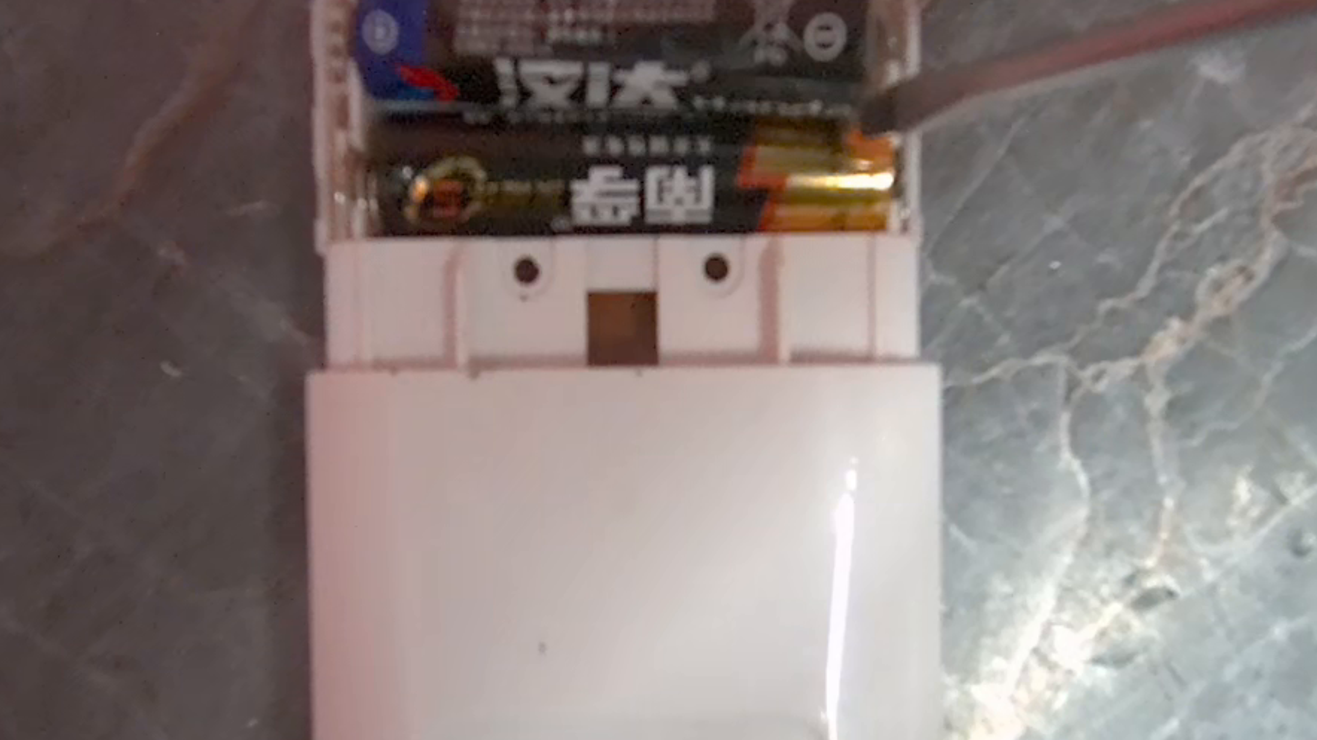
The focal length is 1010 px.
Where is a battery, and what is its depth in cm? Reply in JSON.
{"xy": [720, 176], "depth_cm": 8.5}
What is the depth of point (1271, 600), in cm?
9.7
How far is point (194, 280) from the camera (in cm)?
9.8
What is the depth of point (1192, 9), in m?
0.10
